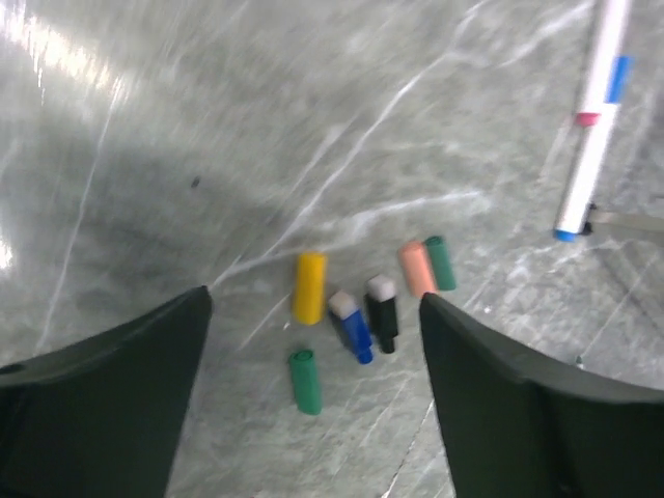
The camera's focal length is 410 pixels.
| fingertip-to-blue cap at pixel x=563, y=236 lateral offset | right by 16.4 centimetres |
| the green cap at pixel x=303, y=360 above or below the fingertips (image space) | below |
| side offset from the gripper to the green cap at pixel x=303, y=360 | left by 0.7 centimetres |
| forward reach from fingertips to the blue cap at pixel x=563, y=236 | 10.4 centimetres |
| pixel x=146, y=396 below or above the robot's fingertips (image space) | below |
